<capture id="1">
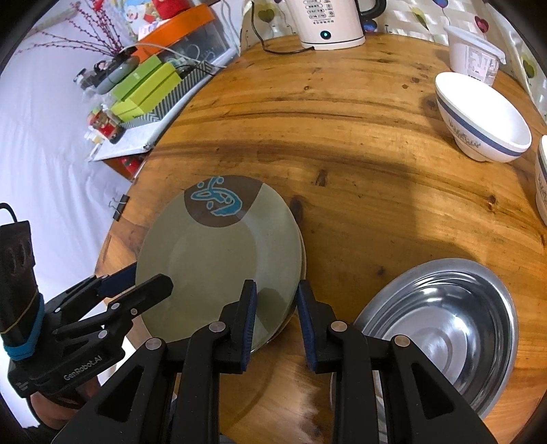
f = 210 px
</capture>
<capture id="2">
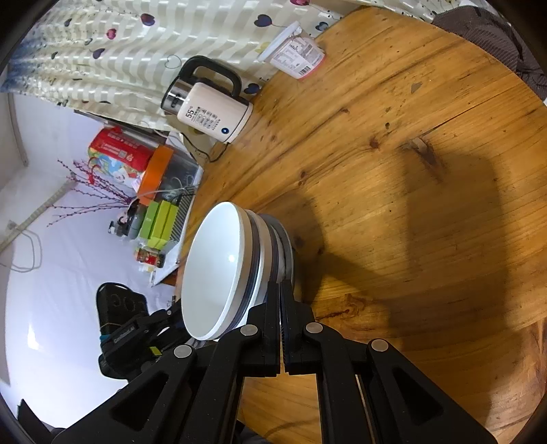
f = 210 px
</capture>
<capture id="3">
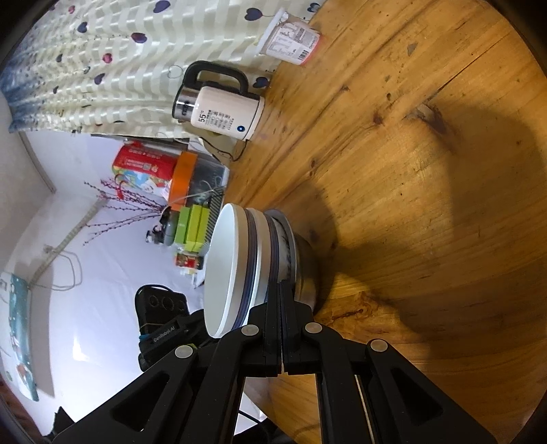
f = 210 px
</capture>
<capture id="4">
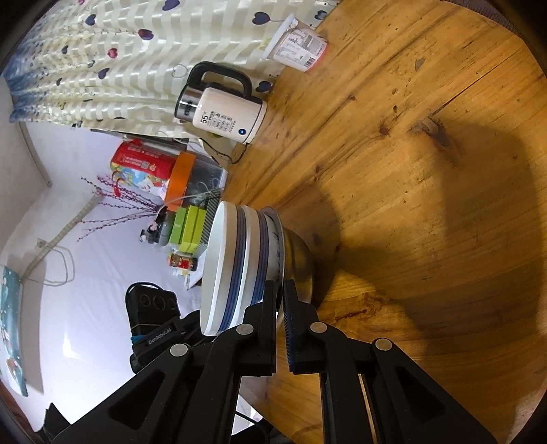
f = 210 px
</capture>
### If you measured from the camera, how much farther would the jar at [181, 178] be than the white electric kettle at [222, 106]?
Approximately 0.333 m.

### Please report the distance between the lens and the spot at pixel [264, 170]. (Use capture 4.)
Approximately 0.373 m.

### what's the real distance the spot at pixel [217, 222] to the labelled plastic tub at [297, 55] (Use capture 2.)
Approximately 0.328 m.

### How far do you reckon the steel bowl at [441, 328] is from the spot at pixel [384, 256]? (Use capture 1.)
Approximately 0.071 m.

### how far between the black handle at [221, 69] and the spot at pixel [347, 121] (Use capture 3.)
Approximately 0.435 m.

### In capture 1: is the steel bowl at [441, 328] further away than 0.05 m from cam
Yes.

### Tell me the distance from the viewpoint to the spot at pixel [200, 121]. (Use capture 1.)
Approximately 0.309 m.

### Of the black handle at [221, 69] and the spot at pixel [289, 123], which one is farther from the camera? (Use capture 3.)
The black handle at [221, 69].

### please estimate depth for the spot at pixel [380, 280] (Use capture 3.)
Approximately 0.111 m.

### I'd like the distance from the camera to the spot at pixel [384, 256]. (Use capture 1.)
Approximately 0.139 m.

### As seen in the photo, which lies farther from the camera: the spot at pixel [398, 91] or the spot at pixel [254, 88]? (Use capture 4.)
The spot at pixel [254, 88].

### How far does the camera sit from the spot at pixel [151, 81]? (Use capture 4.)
Approximately 0.445 m.

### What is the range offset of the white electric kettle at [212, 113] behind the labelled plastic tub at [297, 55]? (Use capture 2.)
Approximately 0.197 m.

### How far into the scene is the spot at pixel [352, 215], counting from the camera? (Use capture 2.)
Approximately 0.157 m.

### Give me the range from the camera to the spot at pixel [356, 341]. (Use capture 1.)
Approximately 0.066 m.

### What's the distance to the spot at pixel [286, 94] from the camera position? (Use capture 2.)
Approximately 0.358 m.

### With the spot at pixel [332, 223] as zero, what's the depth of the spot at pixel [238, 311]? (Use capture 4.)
Approximately -0.047 m.

